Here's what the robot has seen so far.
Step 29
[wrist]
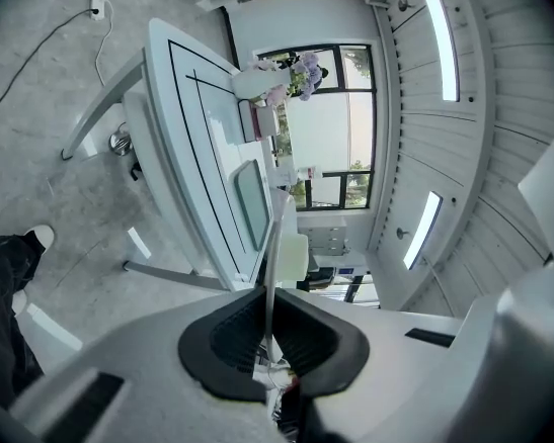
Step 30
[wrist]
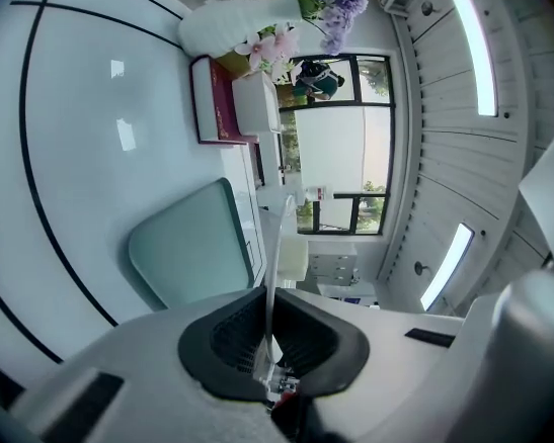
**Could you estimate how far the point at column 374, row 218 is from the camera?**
Around 3.12 meters.

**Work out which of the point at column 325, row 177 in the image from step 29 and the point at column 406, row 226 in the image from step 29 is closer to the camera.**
The point at column 406, row 226 in the image from step 29.

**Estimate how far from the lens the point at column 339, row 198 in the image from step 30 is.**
Around 3.05 meters.

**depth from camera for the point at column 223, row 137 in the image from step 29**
Around 0.38 meters.

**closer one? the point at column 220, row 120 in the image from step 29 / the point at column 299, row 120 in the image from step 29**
The point at column 220, row 120 in the image from step 29.

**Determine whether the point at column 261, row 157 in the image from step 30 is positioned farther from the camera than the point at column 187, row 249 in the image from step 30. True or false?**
True.

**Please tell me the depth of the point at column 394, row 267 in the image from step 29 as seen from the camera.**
Around 2.93 meters.

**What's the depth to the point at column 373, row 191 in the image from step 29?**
Around 3.31 meters.

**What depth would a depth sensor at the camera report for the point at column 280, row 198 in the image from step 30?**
Around 2.58 meters.

